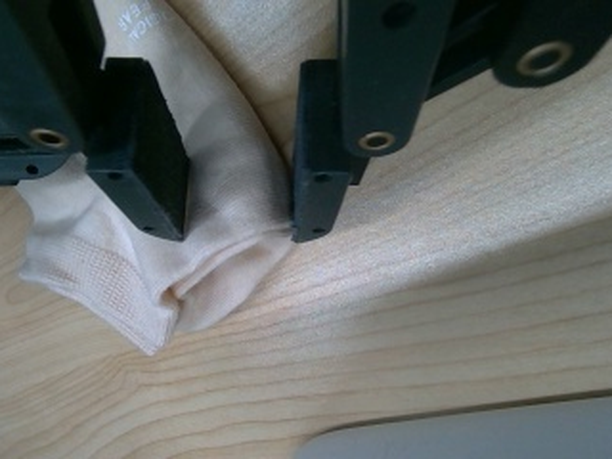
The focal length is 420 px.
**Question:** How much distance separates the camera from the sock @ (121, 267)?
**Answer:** About 11.5 cm

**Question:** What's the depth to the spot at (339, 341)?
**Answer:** About 13.0 cm

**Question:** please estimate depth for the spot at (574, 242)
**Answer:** About 9.3 cm

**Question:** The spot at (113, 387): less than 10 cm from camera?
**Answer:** Nope

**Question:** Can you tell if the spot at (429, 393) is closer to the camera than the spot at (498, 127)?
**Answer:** Nope

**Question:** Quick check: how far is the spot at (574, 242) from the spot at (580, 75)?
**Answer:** About 3.5 cm

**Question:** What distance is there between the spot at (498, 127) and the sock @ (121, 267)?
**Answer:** About 10.2 cm

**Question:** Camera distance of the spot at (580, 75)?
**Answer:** About 8.2 cm

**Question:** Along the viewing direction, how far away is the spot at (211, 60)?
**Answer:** About 9.5 cm

